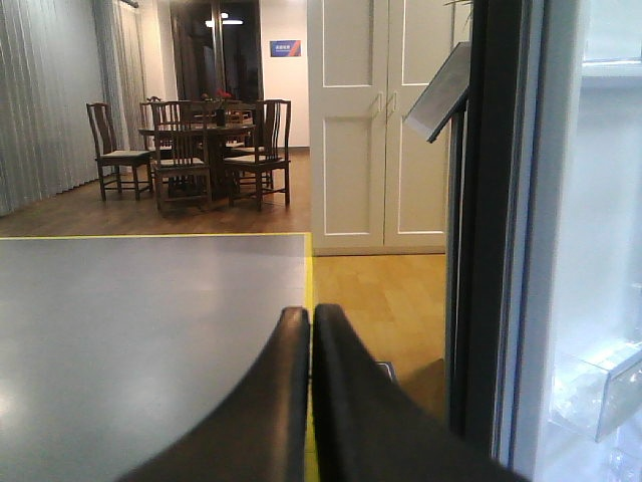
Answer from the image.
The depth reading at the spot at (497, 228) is 0.51 metres.
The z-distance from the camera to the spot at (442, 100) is 0.90 metres.
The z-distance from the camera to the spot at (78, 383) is 1.88 metres.
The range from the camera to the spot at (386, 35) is 3.02 metres.
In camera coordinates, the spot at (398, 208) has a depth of 3.28 metres.
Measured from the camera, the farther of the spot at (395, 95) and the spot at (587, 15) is the spot at (395, 95).
